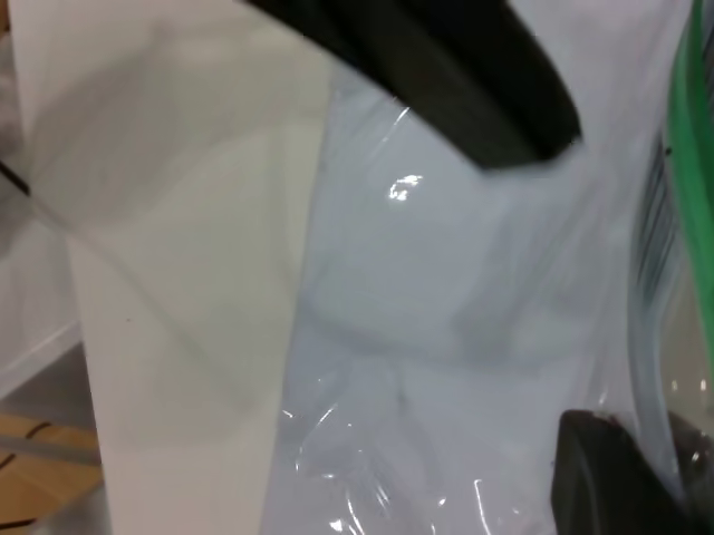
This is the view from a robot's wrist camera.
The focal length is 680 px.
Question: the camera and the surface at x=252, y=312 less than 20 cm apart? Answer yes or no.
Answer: no

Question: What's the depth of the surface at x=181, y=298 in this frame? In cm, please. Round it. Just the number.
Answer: 34

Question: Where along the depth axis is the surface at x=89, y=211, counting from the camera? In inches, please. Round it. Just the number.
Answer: 16

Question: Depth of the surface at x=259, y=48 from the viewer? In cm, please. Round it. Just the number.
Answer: 37

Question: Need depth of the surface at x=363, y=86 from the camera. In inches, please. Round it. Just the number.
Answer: 13

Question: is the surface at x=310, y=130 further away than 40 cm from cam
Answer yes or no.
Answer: no

